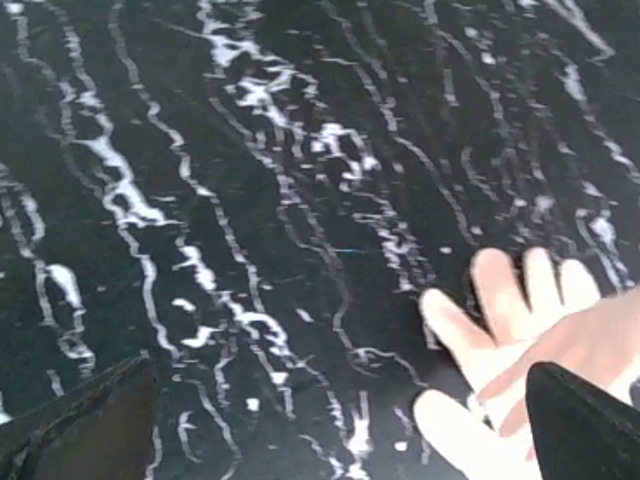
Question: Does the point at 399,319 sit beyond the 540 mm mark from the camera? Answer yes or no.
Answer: No.

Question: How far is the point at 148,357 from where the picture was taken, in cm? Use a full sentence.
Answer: The camera is separated from the point at 148,357 by 37.3 cm.

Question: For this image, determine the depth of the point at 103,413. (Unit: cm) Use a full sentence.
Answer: The z-distance from the camera to the point at 103,413 is 11.8 cm.

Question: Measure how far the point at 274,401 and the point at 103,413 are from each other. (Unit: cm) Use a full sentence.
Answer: The segment joining the point at 274,401 and the point at 103,413 has a length of 27.2 cm.

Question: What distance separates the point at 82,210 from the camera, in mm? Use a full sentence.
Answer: The depth of the point at 82,210 is 387 mm.

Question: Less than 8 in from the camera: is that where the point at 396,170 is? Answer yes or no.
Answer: No.

